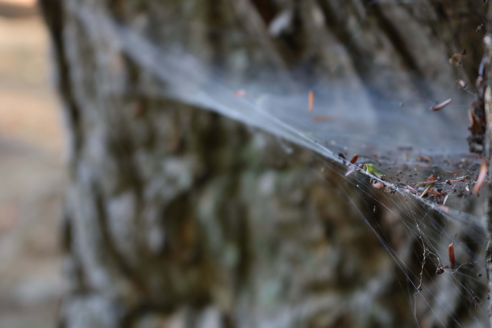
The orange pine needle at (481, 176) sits 15.3 cm from the camera.
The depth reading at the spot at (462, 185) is 17.3 cm.
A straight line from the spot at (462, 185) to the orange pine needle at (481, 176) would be 2.1 cm long.
